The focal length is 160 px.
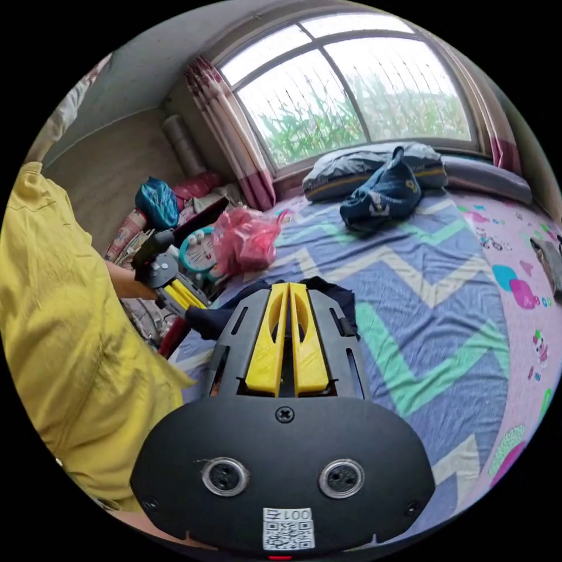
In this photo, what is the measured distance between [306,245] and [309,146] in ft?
5.22

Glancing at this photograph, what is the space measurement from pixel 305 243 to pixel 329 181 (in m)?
0.61

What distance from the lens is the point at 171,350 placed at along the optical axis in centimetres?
62.9

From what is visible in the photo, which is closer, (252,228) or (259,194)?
(252,228)

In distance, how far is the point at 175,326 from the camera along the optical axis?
693 millimetres

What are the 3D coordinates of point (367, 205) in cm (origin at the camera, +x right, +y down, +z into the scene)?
(35.7, -34.8, 60.5)

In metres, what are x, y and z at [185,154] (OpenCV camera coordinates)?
(-1.354, -1.816, 1.587)

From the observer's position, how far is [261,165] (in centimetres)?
154.6

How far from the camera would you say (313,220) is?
0.94 m

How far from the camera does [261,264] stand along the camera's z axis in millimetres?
775

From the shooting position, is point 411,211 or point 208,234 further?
point 208,234

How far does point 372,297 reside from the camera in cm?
42.7

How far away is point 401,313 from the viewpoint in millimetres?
353

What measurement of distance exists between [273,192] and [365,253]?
1.53 meters

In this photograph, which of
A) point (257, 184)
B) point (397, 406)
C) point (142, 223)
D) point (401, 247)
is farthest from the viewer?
point (257, 184)

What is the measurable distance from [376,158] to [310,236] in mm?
756

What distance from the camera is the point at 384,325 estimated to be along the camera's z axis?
35.5cm

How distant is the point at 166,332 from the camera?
2.293ft

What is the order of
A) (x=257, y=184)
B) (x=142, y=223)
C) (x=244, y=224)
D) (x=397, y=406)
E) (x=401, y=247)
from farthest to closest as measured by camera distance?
1. (x=257, y=184)
2. (x=142, y=223)
3. (x=244, y=224)
4. (x=401, y=247)
5. (x=397, y=406)

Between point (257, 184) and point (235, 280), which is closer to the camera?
point (235, 280)

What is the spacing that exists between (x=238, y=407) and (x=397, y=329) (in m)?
0.41

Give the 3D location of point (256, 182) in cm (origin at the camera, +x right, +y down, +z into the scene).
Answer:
(-30.5, -116.2, 163.1)

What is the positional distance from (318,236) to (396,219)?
1.305 feet
